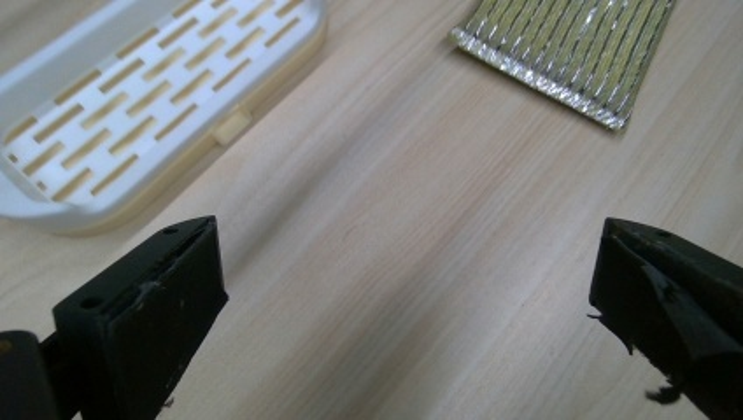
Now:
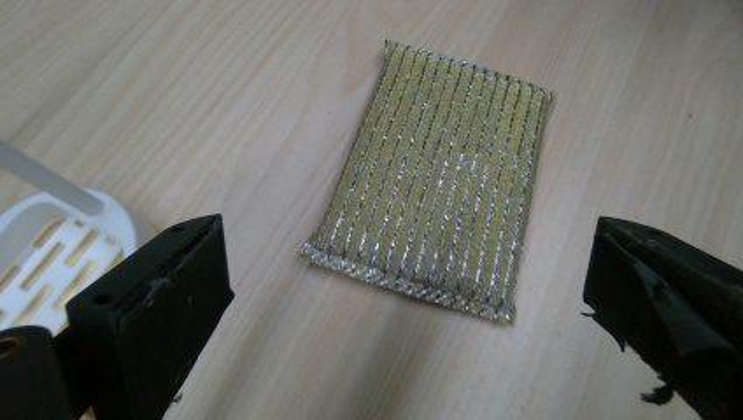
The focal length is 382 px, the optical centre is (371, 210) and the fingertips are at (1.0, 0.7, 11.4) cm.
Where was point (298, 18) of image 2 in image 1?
out of view
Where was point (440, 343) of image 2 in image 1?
[547, 142]
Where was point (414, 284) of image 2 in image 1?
[543, 78]
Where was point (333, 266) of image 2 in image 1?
[475, 50]
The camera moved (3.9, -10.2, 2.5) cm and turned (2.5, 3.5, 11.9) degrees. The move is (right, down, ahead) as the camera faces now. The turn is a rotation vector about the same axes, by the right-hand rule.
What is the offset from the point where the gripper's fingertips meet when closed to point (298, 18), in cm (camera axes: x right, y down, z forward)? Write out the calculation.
Match in image 1: out of view, so can't triangulate
Depth ≈ 22.8 cm
Right of the camera = (x − centre x) × depth / focal length = (298 − 371) × 22.8 / 382 = -4.4 cm
Down from the camera = (y − centre y) × depth / focal length = (18 − 210) × 22.8 / 382 = -11.5 cm
From the fingertips = (right, down, depth) − fingertips = (-4.4, -11.5, 22.8) − (1.0, 0.7, 11.4) = (-5.4, -12.2, 11.4) cm
Would closing now pinch that exact spot? no
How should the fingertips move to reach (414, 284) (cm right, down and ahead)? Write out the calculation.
Match in image 1: (543, 78)
Lens distortion: small
With the camera's turn undone = (543, 78) rotated by (-2.5, -3.5, -11.9) degrees = (486, 70)
Disparity in y = 70 − 284 = -214 px
Pixels from centre = 70 − 210 = -140 px
Depth = (focal length × move down − pixels from centre × move ahead) / disparity = (382 × (-10.2) − (-140) × 2.5) / (-214) = (-3896.4 − (-350)) / (-214) = -3546.4 / (-214) = 16.6 cm
Right of the camera = (x − centre x) × depth / focal length = (414 − 371) × 16.6 / 382 = 1.9 cm
Down from the camera = (y − centre y) × depth / focal length = (284 − 210) × 16.6 / 382 = 3.2 cm
From the fingertips = (right, down, depth) − fingertips = (1.9, 3.2, 16.6) − (1.0, 0.7, 11.4) = (0.9, 2.5, 5.2) cm
Would closing now pinch that exact spot? no
